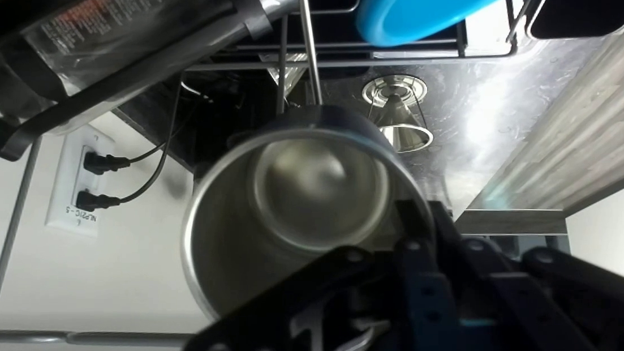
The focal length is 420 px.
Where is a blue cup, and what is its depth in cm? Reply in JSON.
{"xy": [308, 193], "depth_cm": 22.1}
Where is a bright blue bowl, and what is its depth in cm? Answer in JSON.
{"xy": [433, 1], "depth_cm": 17.3}
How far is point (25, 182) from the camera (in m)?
0.283
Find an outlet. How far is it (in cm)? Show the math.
Position in the image: (81, 178)
Edges: (70, 231), (93, 128)
Span in the image = sqrt((93 - 70)^2 + (231 - 128)^2) = 106 px
True span: about 11.8 cm
Distance from the camera = focal length * true span / span in the image = 420 * 11.8 / 106 = 46.8 cm
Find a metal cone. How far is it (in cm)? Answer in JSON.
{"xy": [403, 128], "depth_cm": 62.3}
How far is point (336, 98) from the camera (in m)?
0.667
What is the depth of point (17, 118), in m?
0.228
